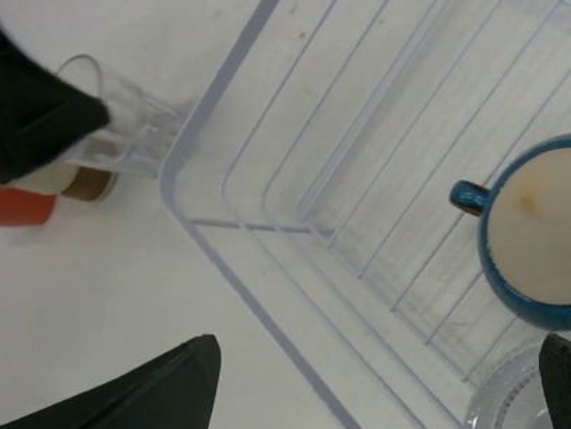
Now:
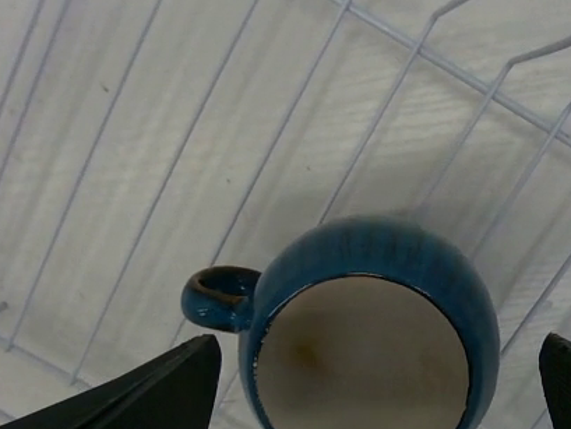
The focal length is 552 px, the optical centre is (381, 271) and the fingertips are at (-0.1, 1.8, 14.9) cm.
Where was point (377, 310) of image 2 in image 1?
out of view
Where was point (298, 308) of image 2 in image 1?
[526, 170]
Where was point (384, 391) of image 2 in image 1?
out of view
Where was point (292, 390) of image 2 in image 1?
[512, 228]
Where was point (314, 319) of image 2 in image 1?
[537, 176]
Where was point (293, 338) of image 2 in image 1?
[520, 191]
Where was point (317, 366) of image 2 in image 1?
[533, 212]
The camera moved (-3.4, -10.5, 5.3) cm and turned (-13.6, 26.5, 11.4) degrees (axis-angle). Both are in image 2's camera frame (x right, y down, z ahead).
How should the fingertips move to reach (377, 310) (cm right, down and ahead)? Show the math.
Match in image 1: out of view, so can't triangulate
Estimated depth ≈ 15.3 cm
Right of the camera = (x - centre x) * depth / focal length = (377 - 381) * 15.3 / 552 = -0.1 cm
Down from the camera = (y - centre y) * depth / focal length = (310 - 271) * 15.3 / 552 = 1.1 cm
From the fingertips = (right, down, depth) - fingertips = (-0.1, 1.1, 15.3) - (-0.1, 1.8, 14.9) = (0.0, -0.7, 0.4) cm
Would closing now pinch that exact spot? maybe
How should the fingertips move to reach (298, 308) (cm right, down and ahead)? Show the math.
Match in image 1: (526, 170)
Lens distortion: small
Corrected for the turn = (526, 170) rotated by (13.6, -26.5, -11.4) degrees = (228, 22)
Shift in y = 22 - 308 = -286 px
Pixels from centre = 22 - 271 = -249 px
Depth = (focal length * move down - pixels from centre * move ahead) / shift = (552 * (-10.5) - (-249) * 5.3) / (-286) = (-5796 - (-1319.7)) / (-286) = -4476.3 / (-286) = 15.7 cm
Right of the camera = (x - centre x) * depth / focal length = (298 - 381) * 15.7 / 552 = -2.4 cm
Down from the camera = (y - centre y) * depth / focal length = (308 - 271) * 15.7 / 552 = 1.1 cm
From the fingertips = (right, down, depth) - fingertips = (-2.4, 1.1, 15.7) - (-0.1, 1.8, 14.9) = (-2.3, -0.7, 0.8) cm
Would closing now pinch that exact spot? maybe
